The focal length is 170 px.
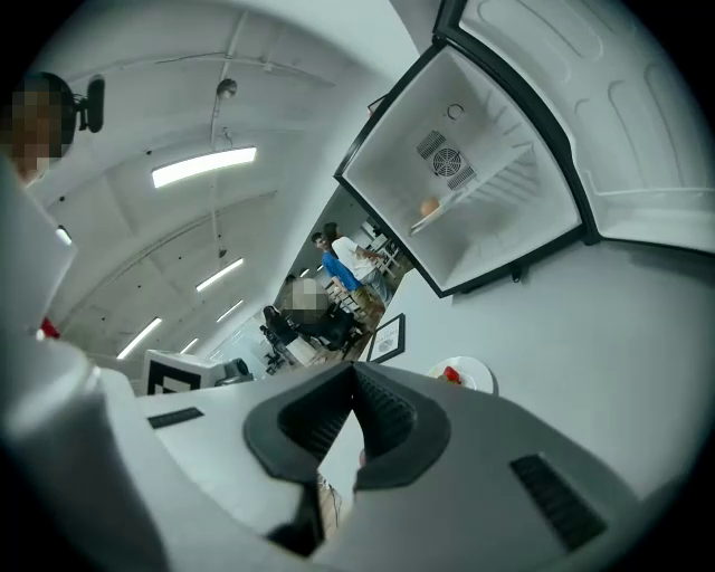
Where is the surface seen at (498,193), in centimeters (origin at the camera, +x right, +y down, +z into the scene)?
(41.6, -25.6, 37.3)

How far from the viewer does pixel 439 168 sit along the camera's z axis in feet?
1.374

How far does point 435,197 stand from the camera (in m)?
0.486

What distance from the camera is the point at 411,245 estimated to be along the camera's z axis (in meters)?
0.424

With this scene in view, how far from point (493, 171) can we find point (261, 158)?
321.8 cm

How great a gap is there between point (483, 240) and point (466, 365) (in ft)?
1.233

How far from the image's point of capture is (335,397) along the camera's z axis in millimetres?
84

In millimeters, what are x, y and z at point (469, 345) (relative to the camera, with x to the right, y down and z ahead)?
(236, 134, 300)

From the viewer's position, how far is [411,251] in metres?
0.425

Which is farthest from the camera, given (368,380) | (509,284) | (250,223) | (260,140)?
(250,223)

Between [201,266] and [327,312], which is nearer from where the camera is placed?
[327,312]

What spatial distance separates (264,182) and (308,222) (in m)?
1.228

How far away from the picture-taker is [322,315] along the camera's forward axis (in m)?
2.240

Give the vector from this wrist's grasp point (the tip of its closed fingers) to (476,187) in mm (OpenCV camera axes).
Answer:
(261, -252, 178)

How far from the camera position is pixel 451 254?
506 millimetres

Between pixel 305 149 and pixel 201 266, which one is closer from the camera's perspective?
pixel 305 149

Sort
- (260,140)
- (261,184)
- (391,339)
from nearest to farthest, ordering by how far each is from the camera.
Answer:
(391,339) → (260,140) → (261,184)

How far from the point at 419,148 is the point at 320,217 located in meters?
3.175

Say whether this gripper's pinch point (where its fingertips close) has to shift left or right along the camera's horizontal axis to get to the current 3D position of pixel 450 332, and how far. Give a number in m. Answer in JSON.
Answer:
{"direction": "right", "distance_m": 0.240}

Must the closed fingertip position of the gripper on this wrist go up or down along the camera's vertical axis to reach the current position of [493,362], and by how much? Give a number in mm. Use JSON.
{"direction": "down", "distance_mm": 88}

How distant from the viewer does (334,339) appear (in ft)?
7.474

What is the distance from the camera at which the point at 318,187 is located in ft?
9.220

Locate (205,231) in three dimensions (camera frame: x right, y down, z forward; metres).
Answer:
(-2.832, -0.931, 2.471)

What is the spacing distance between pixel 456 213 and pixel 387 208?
0.815 ft

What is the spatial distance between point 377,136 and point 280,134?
9.488 ft

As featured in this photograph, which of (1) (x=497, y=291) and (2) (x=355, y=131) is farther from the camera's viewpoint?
(2) (x=355, y=131)

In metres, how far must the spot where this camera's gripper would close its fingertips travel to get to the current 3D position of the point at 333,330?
2.233
